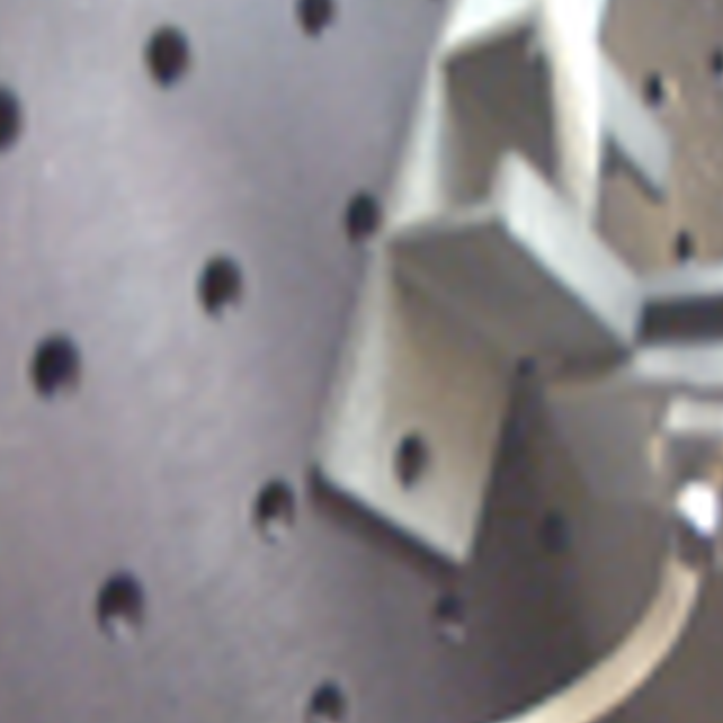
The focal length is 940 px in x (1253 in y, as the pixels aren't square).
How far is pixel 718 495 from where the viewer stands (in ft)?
0.33

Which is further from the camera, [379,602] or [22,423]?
[379,602]

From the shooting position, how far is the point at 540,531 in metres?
0.15

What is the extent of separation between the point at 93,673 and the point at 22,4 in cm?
6.2

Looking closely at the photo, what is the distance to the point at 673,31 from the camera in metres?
0.17

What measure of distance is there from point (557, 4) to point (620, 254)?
6.0 cm

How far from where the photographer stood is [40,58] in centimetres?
10.7

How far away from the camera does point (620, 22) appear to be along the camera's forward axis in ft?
0.54

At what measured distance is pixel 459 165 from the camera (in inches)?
5.46

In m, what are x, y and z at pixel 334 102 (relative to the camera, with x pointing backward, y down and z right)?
(-0.131, -0.027, -0.004)

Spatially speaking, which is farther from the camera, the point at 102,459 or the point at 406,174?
the point at 406,174

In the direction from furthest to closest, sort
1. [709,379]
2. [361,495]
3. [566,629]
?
[566,629] → [361,495] → [709,379]

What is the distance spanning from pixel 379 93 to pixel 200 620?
6.1 centimetres

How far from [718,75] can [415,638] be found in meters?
0.11

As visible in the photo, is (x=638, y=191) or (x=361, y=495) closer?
(x=361, y=495)

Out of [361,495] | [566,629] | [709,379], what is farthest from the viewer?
[566,629]

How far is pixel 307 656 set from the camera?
5.04 inches

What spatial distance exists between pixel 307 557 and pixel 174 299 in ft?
0.11

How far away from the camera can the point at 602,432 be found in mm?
126

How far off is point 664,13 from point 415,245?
7.9 centimetres

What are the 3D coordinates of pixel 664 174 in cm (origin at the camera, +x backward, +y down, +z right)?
(-13.0, -2.0, 4.4)

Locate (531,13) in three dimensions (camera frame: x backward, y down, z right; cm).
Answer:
(-12.1, -3.5, 2.3)

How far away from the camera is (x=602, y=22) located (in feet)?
0.53
